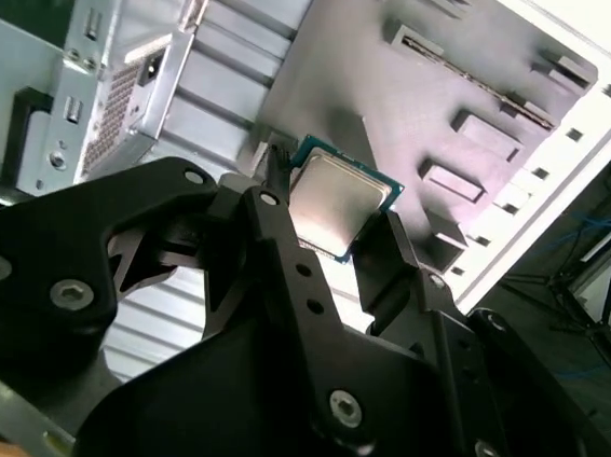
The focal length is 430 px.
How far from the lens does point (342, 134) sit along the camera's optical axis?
13.49 inches

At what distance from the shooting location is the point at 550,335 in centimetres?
161.9

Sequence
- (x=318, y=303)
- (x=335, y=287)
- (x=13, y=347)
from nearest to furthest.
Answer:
(x=13, y=347) < (x=318, y=303) < (x=335, y=287)

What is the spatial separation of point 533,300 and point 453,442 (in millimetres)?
1434

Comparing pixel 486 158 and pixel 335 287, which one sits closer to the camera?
pixel 486 158

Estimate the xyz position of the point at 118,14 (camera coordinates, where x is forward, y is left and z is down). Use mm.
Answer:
(161, 72, -82)

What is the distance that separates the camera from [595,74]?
31.3cm

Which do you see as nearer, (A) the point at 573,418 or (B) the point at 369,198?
(A) the point at 573,418

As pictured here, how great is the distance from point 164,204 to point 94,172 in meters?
0.207

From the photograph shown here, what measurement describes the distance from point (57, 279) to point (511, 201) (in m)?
0.398

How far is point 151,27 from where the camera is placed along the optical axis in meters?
0.208

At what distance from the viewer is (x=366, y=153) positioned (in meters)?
0.273

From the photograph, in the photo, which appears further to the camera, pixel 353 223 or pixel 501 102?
pixel 501 102

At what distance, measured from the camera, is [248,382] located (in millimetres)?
69

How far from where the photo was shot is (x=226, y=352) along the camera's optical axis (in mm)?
72

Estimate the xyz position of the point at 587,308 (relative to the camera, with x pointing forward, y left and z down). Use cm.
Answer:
(136.6, -89.9, 25.6)

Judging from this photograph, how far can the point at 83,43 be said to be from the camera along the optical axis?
0.166m

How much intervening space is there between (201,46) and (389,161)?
177 millimetres

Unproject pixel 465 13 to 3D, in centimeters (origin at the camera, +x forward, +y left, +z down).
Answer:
(29.0, -10.9, -14.7)

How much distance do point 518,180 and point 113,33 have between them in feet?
1.125

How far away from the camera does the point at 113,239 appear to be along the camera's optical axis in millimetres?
83

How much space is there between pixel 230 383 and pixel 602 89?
1.285 ft

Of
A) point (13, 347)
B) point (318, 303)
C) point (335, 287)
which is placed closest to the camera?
point (13, 347)
